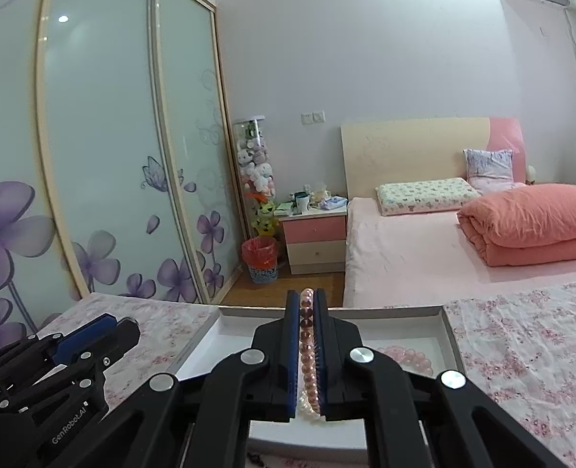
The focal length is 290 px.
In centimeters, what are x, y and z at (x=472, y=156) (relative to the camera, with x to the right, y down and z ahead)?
(130.8, -54.9, 175.5)

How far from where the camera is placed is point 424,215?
1.597 m

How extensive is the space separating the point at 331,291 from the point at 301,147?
1.103 meters

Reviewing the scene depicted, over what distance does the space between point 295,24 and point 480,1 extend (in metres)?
1.588

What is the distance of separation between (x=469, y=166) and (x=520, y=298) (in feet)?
5.996

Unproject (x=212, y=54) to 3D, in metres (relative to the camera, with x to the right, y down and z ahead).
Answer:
(-0.619, -1.413, 1.971)

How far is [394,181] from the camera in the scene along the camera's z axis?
2039 millimetres

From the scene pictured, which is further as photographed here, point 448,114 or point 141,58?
point 448,114

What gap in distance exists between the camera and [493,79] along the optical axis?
5.431 ft

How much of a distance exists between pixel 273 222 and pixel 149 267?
1051 millimetres

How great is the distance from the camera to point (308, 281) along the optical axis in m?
2.028

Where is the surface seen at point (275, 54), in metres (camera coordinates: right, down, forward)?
(-0.114, -1.393, 1.987)

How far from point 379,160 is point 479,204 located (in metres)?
1.011

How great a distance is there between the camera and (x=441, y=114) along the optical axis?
6.140ft

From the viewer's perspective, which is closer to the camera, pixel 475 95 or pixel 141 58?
pixel 141 58

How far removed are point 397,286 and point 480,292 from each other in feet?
1.033

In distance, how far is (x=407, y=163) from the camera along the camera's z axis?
77.91 inches

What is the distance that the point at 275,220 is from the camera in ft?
7.117

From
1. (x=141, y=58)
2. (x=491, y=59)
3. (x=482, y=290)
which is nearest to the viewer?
(x=482, y=290)

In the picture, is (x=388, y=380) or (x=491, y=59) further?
(x=491, y=59)

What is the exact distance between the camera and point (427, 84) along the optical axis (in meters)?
1.820

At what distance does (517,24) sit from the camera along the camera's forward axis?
1392 mm

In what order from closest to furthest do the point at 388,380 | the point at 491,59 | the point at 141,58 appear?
the point at 388,380
the point at 141,58
the point at 491,59
